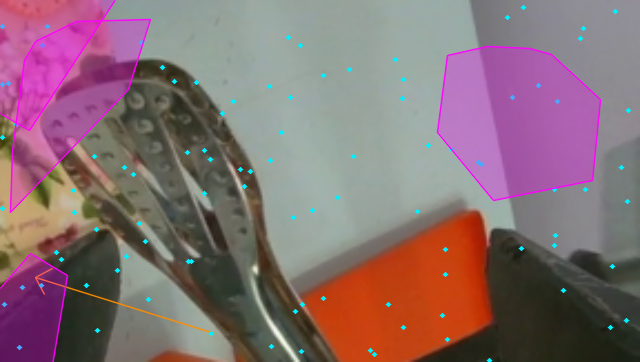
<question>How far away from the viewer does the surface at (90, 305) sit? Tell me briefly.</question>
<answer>From the lens, the surface at (90, 305) is about 12.8cm away.</answer>
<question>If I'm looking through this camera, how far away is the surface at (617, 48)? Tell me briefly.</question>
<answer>Looking through the camera, the surface at (617, 48) is about 67.5cm away.</answer>
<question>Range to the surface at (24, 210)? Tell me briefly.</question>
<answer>The estimated depth of the surface at (24, 210) from the camera is 34.5cm.</answer>
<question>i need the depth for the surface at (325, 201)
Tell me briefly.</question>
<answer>The range from the camera to the surface at (325, 201) is 52.2cm.</answer>
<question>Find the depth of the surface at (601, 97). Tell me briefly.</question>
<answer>From the lens, the surface at (601, 97) is about 70.0cm away.</answer>
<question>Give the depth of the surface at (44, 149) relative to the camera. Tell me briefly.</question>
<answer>The range from the camera to the surface at (44, 149) is 35.3cm.</answer>
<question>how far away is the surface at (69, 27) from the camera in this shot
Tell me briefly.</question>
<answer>The estimated depth of the surface at (69, 27) from the camera is 36.6cm.</answer>
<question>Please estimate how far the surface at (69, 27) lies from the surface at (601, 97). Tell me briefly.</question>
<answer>The distance separating the surface at (69, 27) and the surface at (601, 97) is roughly 54.8cm.</answer>
